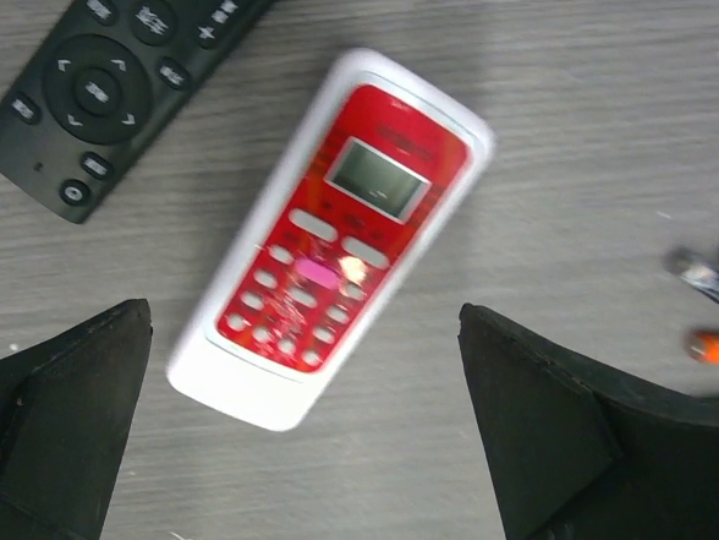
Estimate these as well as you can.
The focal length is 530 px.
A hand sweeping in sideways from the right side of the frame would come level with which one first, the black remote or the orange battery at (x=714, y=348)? the orange battery
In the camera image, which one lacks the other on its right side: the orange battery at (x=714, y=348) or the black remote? the orange battery
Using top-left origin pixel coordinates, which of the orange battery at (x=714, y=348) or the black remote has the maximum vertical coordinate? the orange battery
